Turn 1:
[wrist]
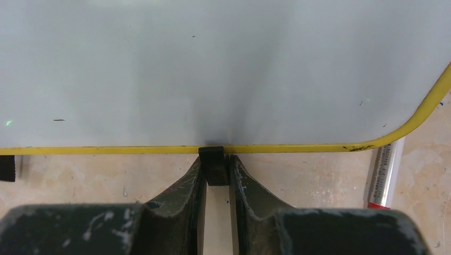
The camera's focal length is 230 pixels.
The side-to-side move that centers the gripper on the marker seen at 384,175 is 97 mm right.
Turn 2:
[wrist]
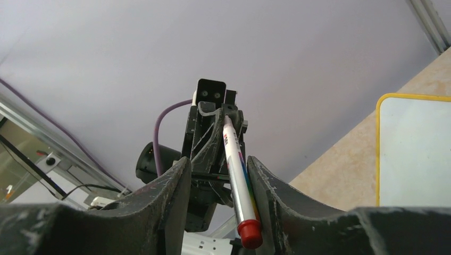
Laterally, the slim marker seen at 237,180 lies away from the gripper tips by 11 mm right.
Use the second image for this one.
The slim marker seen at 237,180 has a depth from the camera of 127 mm.
